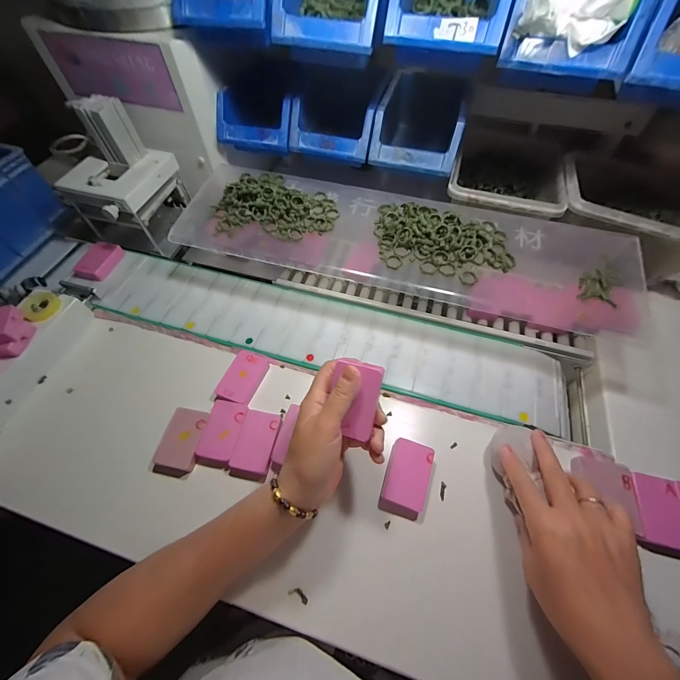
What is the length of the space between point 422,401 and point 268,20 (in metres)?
0.493

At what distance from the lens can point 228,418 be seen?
379mm

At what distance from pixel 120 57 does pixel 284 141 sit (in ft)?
0.764

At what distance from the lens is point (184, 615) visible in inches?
10.05

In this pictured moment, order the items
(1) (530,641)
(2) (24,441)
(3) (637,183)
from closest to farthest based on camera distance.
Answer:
(1) (530,641) → (2) (24,441) → (3) (637,183)

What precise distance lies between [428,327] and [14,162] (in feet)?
2.248

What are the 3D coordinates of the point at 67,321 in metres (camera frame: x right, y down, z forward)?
(-0.376, -0.026, 0.431)

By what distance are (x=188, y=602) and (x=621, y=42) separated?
0.644 m

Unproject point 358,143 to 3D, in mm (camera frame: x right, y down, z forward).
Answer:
(27, -285, 452)

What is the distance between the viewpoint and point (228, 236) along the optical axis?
1.431 feet

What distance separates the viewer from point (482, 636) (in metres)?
0.289

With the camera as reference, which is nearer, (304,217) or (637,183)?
(304,217)

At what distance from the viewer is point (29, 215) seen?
52.5 cm

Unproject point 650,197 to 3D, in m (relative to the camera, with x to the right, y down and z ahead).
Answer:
(0.492, -0.226, 0.495)

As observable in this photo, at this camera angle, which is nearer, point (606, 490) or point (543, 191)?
point (606, 490)

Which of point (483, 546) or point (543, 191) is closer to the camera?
point (483, 546)

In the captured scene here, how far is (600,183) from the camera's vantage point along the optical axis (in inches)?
20.78

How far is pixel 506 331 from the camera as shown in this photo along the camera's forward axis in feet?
1.526

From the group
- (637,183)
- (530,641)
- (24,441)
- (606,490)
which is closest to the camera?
(530,641)

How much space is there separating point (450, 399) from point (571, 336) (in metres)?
0.223

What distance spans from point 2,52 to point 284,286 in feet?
3.203

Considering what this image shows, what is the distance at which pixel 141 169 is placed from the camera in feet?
1.613

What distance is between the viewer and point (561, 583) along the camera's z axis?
23.5 centimetres
